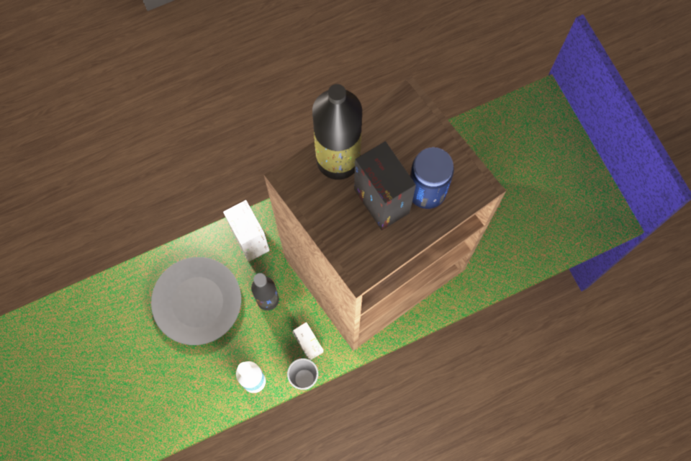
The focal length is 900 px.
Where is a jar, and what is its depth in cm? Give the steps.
Pixel: (431, 177)
Edge pixels: (410, 171), (449, 184)
Apparent size = sqrt((449 - 410)**2 + (184 - 171)**2) = 41 px
Actual size ~ 7.5 cm
Depth = focal length * actual size / apparent size = 900 * 7.5 / 41 = 164.6 cm
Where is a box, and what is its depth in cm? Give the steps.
Pixel: (247, 230)
Edge pixels: (235, 237), (258, 225)
Apparent size = sqrt((258 - 235)**2 + (237 - 225)**2) = 26 px
Actual size ~ 6.6 cm
Depth = focal length * actual size / apparent size = 900 * 6.6 / 26 = 228.5 cm
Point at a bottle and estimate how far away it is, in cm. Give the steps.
Pixel: (337, 132)
Edge pixels: (314, 132), (360, 132)
Apparent size = 360 - 314 = 46 px
Actual size ~ 8.3 cm
Depth = focal length * actual size / apparent size = 900 * 8.3 / 46 = 162.4 cm
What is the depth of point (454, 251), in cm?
218.9
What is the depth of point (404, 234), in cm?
175.8
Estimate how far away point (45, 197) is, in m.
3.202
